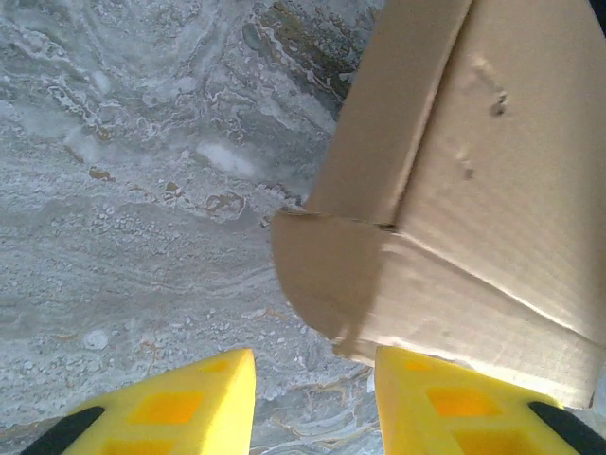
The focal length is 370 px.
- Gripper aimed at the paper box located at [492, 171], within 5 cm?
1. No
2. Yes
- 1
- Tell me the along-axis distance from the gripper's tips to the paper box located at [492, 171].
1. 2.2 cm
2. 8.9 cm
3. 4.4 cm
4. 17.9 cm
- 2
